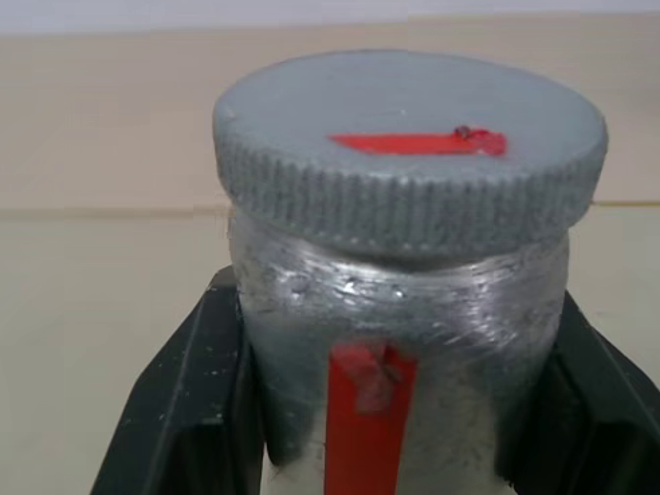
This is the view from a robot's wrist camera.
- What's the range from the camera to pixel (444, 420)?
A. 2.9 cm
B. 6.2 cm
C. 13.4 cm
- B. 6.2 cm
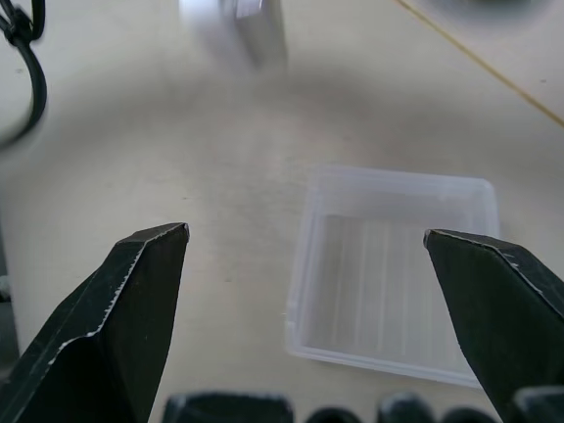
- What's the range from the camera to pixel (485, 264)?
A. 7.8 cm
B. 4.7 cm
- A. 7.8 cm
